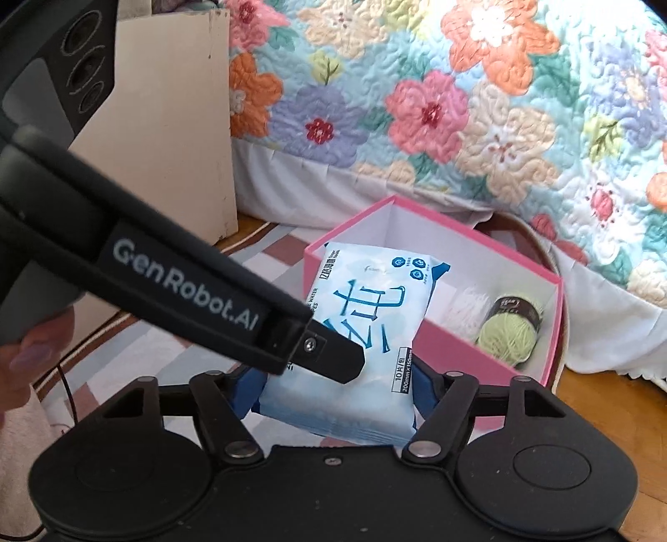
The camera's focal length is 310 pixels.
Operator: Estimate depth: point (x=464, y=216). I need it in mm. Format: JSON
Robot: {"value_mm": 475}
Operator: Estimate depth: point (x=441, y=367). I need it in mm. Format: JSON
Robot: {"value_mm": 288}
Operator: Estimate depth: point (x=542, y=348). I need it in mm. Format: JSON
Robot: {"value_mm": 293}
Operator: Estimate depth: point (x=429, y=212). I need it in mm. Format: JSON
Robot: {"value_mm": 430}
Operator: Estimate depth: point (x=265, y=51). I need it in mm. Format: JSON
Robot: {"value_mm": 375}
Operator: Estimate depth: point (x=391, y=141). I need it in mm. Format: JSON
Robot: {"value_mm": 470}
